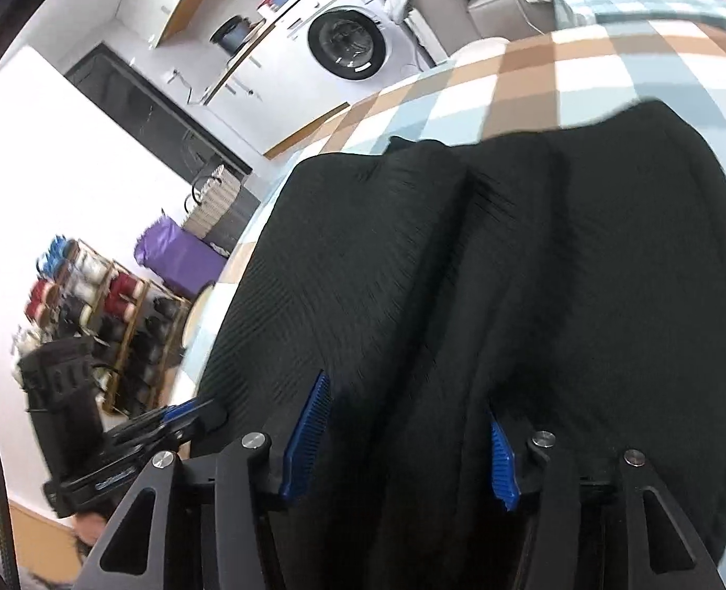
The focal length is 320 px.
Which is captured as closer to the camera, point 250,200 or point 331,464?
point 331,464

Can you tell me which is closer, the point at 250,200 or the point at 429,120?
the point at 429,120

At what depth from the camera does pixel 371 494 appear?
0.105 metres

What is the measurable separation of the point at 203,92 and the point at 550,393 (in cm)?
395.4

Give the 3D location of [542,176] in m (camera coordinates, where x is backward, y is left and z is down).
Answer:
(-0.135, -0.088, -0.060)

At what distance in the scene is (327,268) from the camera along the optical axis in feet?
0.524

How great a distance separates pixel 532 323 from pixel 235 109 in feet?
11.586

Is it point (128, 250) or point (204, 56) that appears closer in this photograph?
point (128, 250)

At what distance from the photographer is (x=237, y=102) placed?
8.604 feet

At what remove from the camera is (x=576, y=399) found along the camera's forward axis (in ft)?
0.307

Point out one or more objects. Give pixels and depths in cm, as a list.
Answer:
- garment [539, 279]: 11.6 cm

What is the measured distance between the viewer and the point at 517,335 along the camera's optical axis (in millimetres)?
110

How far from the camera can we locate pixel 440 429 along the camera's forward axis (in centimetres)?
10.7

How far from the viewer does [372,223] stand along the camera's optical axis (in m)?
0.157

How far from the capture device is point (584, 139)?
0.141 meters

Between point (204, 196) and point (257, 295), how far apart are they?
5.123 ft

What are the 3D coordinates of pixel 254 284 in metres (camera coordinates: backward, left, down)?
(-0.175, 0.062, -0.006)

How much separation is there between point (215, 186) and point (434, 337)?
5.265 ft
